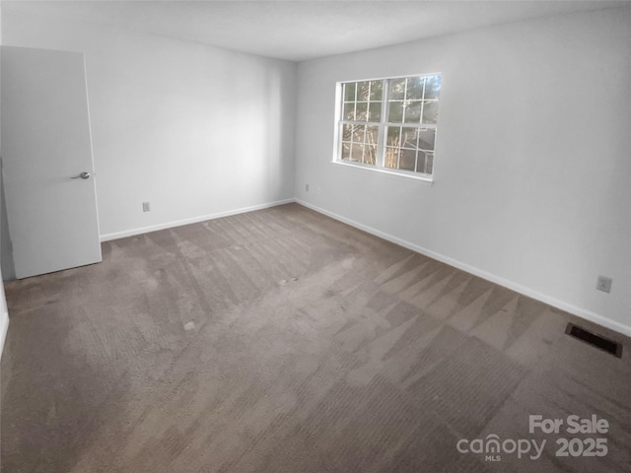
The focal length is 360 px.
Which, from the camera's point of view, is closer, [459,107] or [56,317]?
[56,317]

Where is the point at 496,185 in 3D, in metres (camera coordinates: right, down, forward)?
(1.68, -0.47, 3.30)

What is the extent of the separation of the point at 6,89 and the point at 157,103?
5.14 ft

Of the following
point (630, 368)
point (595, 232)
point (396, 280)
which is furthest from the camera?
point (396, 280)

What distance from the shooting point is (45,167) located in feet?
10.1

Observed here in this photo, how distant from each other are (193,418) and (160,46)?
4001mm

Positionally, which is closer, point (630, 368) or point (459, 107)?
point (630, 368)

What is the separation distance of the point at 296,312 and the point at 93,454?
5.03 ft

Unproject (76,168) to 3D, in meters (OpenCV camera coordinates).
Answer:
(-2.16, -0.62, 3.21)

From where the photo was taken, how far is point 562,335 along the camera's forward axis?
2.63 meters

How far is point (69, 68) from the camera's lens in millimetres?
3004

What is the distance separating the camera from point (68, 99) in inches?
120

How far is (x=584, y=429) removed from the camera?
1.83 meters

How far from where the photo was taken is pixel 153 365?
2184 millimetres

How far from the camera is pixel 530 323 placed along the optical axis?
277cm

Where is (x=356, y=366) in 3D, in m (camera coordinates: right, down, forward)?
(0.26, 0.81, 2.23)

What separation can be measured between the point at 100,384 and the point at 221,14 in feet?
9.83

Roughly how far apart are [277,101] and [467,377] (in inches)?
181

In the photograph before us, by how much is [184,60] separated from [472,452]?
15.4ft

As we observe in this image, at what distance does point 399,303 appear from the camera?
2.99m

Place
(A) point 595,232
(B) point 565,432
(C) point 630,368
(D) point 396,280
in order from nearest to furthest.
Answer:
(B) point 565,432
(C) point 630,368
(A) point 595,232
(D) point 396,280

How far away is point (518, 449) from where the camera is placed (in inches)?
67.3

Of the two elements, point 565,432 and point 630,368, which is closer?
point 565,432
